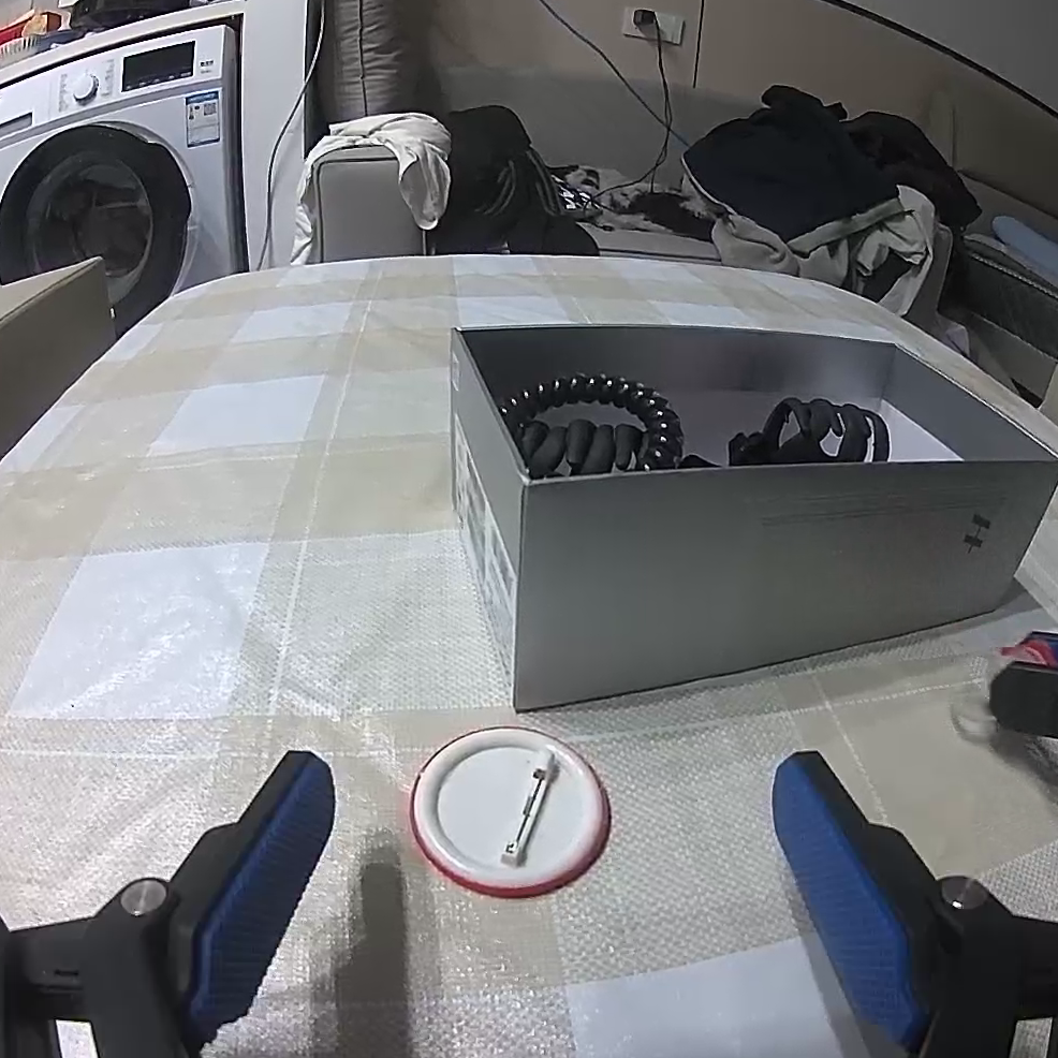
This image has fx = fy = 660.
Confirm or deny: the round badge is wider than 3 centimeters.
yes
Distance from camera: which is greater, the washing machine or the round badge?
washing machine
Give me the range from the camera to the grey box. (Unit: centimeters) Digits only.
14.0
